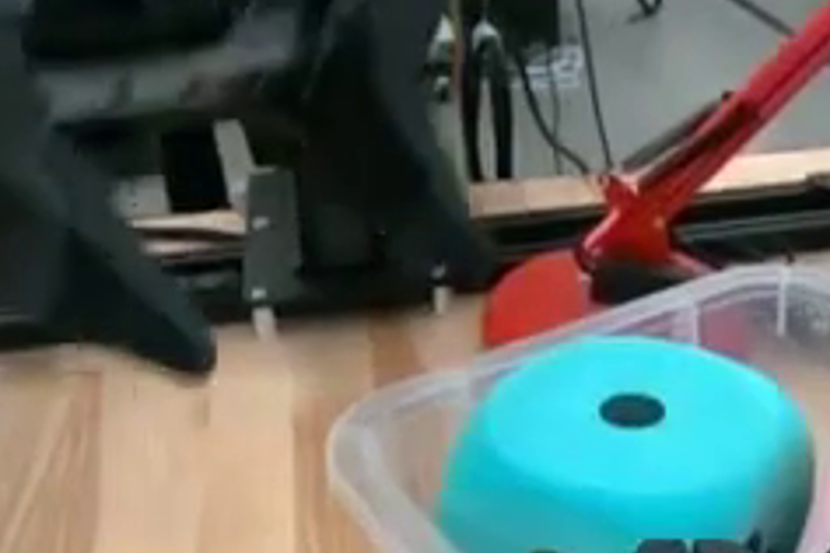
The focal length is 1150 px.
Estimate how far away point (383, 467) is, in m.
0.320
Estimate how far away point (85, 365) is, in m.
0.646
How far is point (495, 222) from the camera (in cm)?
75.6
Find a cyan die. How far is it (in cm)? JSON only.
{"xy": [632, 442], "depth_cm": 26.9}
